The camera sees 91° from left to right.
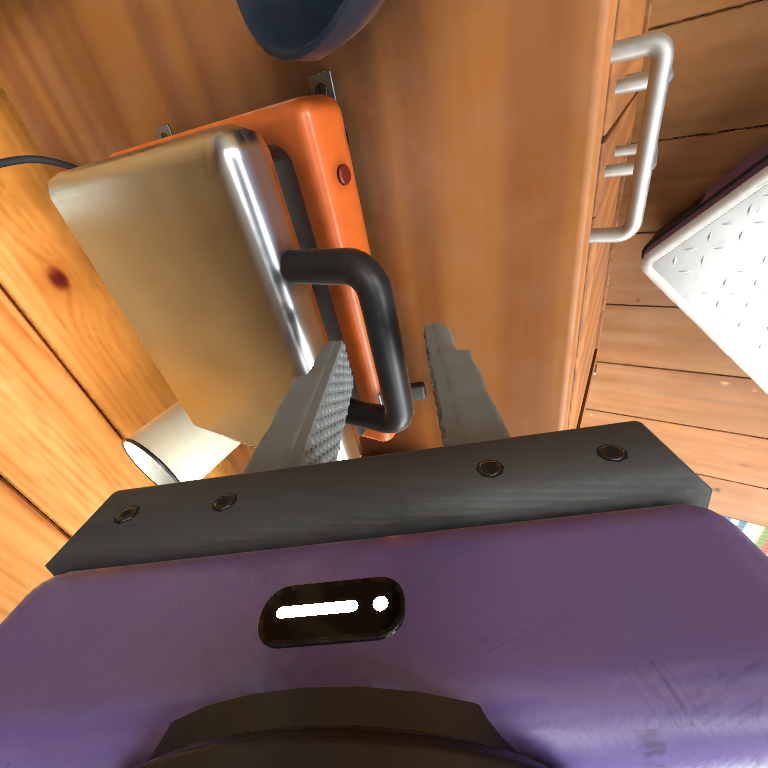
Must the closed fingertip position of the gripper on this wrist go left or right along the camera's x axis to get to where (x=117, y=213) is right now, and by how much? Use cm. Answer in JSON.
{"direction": "left", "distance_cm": 14.7}

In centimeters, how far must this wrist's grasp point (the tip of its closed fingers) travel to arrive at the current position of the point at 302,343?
4.9

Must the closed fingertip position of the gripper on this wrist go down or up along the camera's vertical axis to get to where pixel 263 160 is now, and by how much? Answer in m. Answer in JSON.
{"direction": "up", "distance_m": 0.081}

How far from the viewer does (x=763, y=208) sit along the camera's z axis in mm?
582

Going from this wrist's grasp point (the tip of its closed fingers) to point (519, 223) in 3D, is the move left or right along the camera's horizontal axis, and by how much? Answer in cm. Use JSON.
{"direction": "right", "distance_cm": 6.8}

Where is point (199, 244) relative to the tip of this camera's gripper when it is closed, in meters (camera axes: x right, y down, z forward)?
(-0.093, -0.055, 0.002)

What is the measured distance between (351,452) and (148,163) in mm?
189

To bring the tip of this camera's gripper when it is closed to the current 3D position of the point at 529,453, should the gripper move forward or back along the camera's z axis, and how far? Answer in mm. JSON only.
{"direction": "back", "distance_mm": 116}

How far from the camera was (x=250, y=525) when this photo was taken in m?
0.07

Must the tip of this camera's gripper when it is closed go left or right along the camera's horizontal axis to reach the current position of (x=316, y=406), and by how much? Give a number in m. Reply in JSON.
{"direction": "left", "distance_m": 0.024}

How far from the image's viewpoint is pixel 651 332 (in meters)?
0.94

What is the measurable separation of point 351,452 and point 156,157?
18.8 centimetres

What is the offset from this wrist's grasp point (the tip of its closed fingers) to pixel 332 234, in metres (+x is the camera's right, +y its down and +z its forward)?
(-0.029, -0.067, 0.019)

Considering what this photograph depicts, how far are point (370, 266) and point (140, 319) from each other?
0.20 m

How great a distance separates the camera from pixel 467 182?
0.20m

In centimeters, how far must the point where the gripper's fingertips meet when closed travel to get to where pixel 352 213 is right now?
8.6

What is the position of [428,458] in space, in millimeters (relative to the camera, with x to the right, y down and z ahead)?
(9, 14, 73)

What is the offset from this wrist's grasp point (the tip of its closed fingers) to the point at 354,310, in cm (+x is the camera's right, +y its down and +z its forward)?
(-1.9, -3.0, 4.4)

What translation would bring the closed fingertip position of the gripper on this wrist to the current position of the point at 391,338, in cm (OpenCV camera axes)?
(0.2, -0.7, -1.1)

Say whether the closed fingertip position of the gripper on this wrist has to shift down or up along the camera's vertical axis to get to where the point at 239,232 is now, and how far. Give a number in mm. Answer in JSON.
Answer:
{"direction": "up", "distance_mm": 54}
